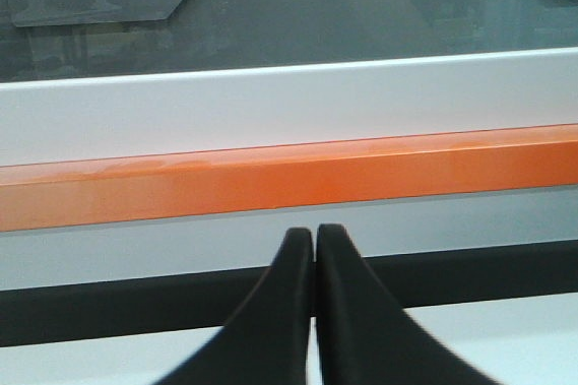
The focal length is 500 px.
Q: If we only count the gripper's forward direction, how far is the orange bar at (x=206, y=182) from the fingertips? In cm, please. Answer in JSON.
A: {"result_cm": 9.6}
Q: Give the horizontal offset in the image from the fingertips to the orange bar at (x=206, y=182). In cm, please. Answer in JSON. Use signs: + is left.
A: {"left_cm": 4.6}
